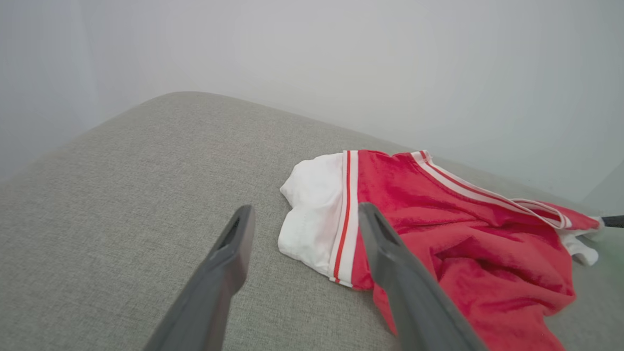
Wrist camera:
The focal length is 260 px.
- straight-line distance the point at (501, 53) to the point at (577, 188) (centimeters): 44.5
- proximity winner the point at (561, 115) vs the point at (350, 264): point at (350, 264)
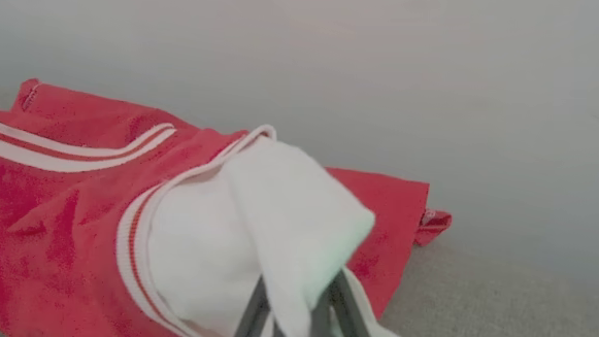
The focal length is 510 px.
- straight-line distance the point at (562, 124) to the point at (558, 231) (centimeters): 11.2
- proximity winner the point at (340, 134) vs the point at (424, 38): point at (424, 38)
